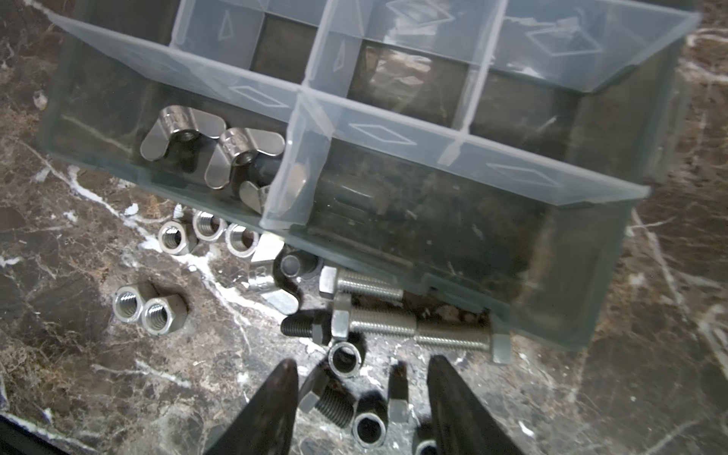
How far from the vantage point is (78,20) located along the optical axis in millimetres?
145

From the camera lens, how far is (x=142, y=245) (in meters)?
0.190

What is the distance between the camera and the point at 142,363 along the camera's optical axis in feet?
0.614

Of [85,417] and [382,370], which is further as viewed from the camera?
[85,417]

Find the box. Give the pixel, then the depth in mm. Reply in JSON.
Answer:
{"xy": [552, 276], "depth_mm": 140}

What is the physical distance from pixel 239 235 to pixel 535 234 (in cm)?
18.8

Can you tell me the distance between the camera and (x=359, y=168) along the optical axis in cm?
16.9

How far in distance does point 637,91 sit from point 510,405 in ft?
0.552

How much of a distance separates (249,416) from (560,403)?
177 mm

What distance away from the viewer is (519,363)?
0.508 ft

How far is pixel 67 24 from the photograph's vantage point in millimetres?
134

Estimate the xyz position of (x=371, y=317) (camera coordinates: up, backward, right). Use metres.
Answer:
(-0.051, -0.151, 0.005)

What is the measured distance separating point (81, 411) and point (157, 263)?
0.401 ft

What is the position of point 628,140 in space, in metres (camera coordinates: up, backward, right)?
(0.036, -0.114, 0.119)

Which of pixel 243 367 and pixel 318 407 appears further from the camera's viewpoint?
pixel 243 367

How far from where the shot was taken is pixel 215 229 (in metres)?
0.177

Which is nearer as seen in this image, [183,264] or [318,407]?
[318,407]

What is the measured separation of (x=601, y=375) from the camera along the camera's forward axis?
14.9cm

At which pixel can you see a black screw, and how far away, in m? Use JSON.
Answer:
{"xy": [331, 404], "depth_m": 0.153}
